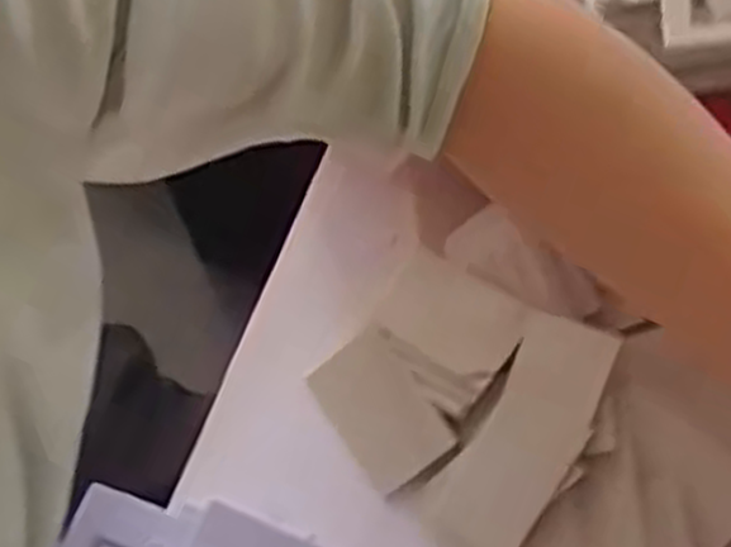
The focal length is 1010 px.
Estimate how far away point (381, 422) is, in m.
0.584
